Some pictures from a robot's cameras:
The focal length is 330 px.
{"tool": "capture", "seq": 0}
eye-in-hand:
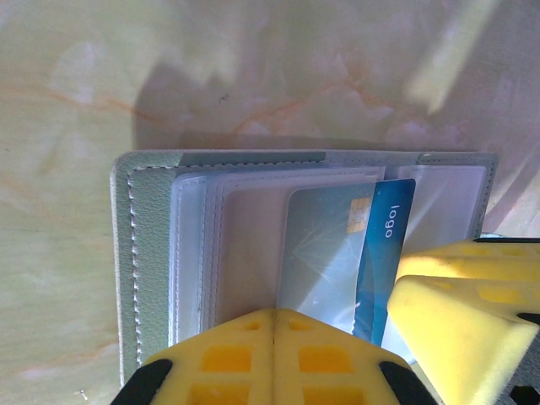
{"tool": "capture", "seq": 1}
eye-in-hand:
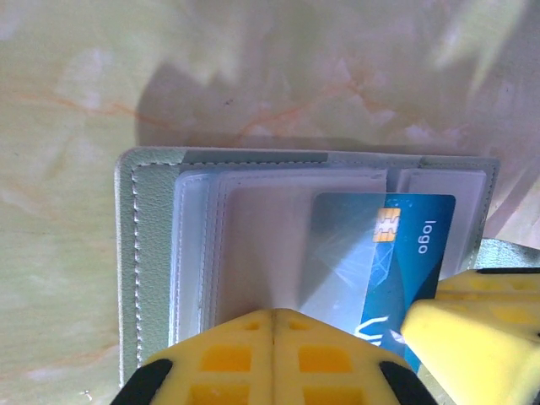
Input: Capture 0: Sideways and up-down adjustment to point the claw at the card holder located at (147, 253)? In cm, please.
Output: 2.8 cm left and 2.7 cm up should do it.
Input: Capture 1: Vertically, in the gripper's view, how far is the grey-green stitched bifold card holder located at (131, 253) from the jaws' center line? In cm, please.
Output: Offset is 2.7 cm up.
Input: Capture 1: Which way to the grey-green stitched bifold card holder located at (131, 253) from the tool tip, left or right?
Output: From what I can see, left.
